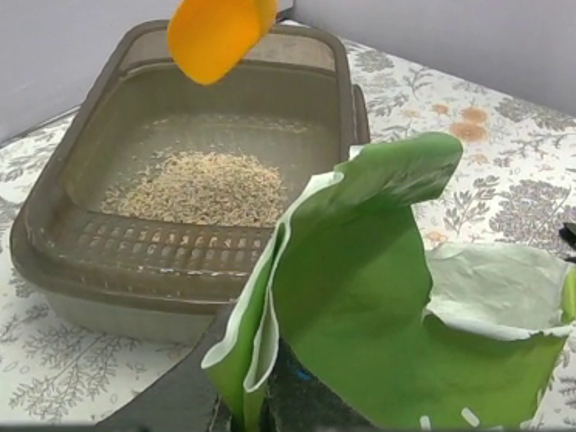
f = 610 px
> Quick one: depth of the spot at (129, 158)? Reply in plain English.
Depth: 62 cm.
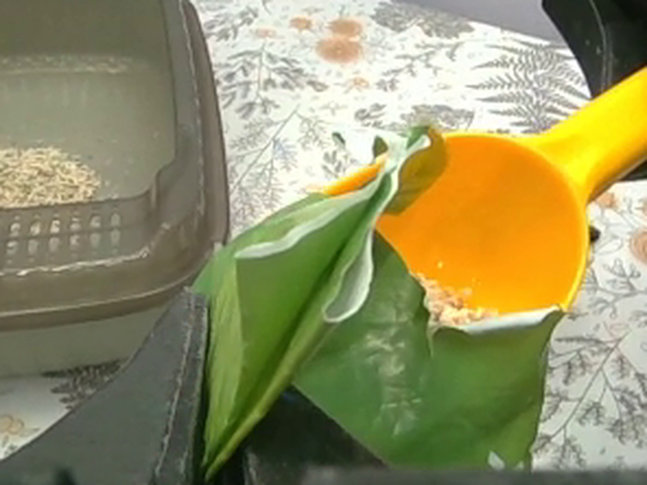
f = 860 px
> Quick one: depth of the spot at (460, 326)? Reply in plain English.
Depth: 23 cm.
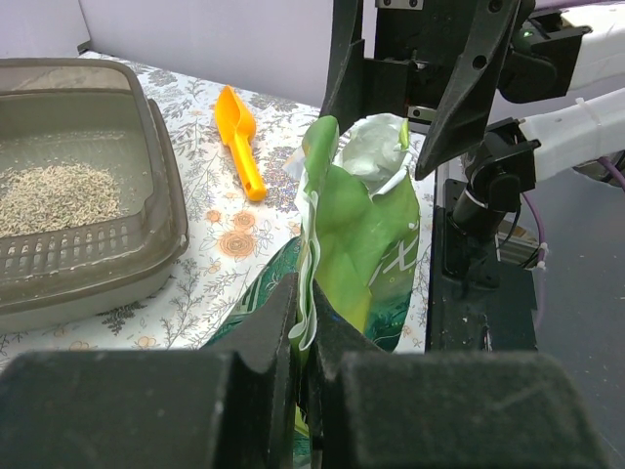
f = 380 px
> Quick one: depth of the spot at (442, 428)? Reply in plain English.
Depth: 3 cm.
